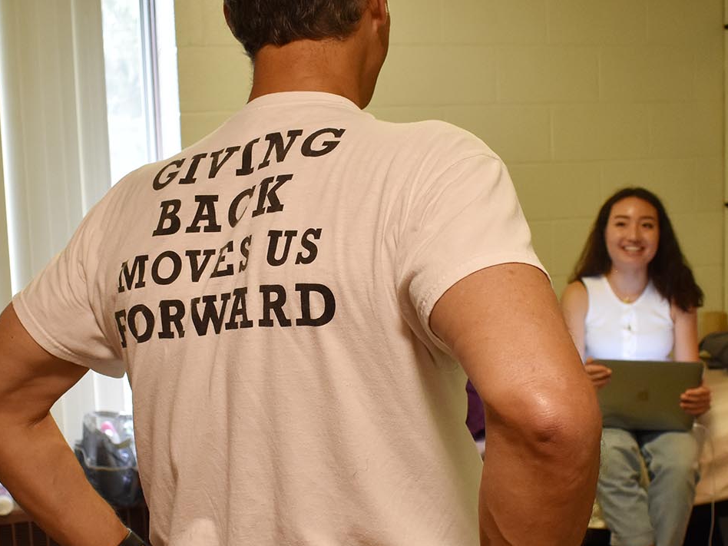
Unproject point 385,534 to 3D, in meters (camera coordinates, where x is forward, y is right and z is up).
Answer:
(0.99, 0.02, -0.25)

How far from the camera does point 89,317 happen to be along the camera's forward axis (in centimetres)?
119

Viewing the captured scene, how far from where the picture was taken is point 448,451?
3.34 ft

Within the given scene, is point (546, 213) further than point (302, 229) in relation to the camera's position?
Yes

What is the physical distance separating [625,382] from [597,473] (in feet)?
7.33

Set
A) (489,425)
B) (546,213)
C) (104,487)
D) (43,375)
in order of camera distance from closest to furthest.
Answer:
(489,425) < (43,375) < (104,487) < (546,213)

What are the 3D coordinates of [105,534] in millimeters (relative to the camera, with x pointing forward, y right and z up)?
(1331, -333, -336)

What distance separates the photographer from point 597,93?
160 inches

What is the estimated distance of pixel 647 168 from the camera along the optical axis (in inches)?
166

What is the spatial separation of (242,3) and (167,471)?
1.69 feet

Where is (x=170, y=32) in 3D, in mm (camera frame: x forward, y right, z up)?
(3494, -665, 825)

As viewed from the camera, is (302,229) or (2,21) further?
(2,21)

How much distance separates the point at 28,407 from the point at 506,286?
70cm

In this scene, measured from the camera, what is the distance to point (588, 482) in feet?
2.90

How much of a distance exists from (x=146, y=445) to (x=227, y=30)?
2573 millimetres

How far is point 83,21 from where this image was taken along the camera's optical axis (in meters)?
3.49

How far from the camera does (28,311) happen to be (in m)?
1.20

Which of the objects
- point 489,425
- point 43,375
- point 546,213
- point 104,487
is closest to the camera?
point 489,425

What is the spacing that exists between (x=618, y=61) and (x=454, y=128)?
3352 mm

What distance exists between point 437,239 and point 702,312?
3813 mm

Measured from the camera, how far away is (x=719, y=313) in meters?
4.39

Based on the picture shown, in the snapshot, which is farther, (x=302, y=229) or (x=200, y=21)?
(x=200, y=21)

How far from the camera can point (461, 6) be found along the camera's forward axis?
3793 millimetres
